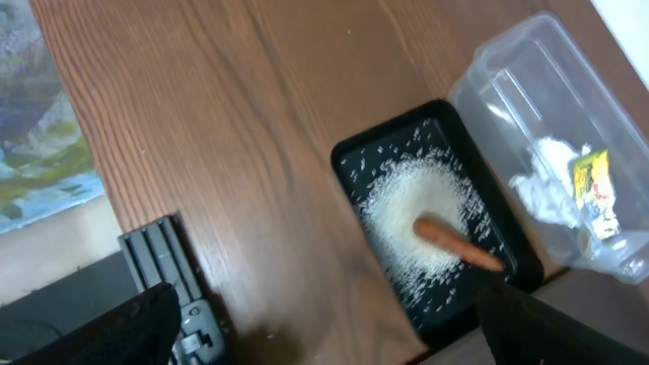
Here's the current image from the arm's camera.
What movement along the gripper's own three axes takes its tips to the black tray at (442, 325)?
right: 0.145 m, down: 0.269 m and forward: 0.220 m
